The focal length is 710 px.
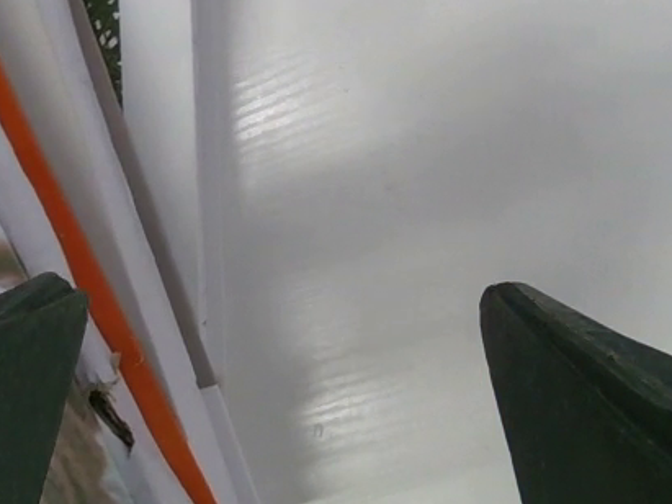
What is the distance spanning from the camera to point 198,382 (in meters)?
0.23

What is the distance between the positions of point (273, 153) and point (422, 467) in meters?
0.13

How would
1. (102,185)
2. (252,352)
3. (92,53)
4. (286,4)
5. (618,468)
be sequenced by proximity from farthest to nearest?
(252,352) → (286,4) → (92,53) → (102,185) → (618,468)

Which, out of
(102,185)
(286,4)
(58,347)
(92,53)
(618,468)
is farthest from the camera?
(286,4)

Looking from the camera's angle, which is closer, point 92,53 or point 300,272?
point 92,53

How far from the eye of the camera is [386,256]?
0.27 meters

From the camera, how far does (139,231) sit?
7.97 inches

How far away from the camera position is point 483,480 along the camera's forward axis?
282 mm

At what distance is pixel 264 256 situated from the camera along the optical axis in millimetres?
266

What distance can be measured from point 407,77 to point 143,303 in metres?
0.13

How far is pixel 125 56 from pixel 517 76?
0.14 metres

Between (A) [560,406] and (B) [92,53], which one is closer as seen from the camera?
(A) [560,406]

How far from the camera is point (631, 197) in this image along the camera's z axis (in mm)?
260

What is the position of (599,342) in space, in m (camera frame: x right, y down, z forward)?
(0.039, 0.013, 0.108)

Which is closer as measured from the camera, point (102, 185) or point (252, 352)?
point (102, 185)

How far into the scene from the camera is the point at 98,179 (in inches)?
7.23

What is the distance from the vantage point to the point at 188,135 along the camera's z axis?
0.712ft

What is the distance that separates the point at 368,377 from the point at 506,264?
67mm

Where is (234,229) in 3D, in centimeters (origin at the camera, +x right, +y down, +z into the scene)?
(-3.8, -0.9, 26.4)

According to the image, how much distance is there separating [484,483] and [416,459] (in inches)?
1.11

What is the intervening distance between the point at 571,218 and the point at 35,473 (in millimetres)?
203

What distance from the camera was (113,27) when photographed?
0.21 metres

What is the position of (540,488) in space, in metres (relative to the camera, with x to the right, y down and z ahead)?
(0.034, 0.039, 0.123)
